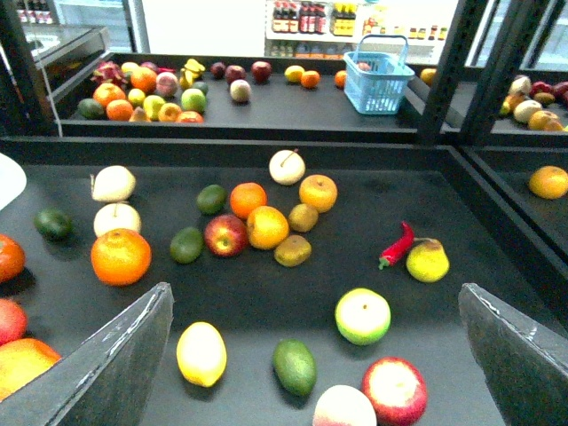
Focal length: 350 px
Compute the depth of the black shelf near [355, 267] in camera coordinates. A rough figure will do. 0.69 m.
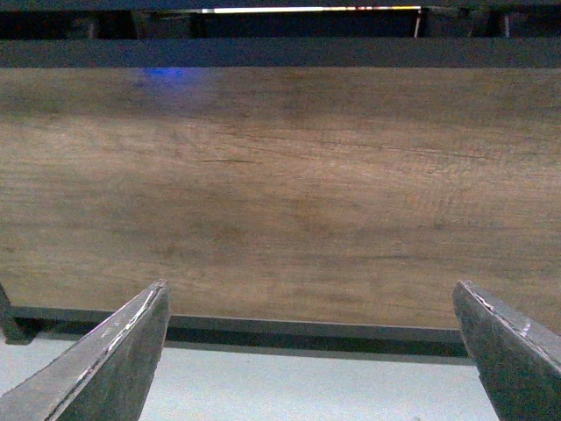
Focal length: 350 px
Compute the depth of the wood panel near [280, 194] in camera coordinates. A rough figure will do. 0.46 m.
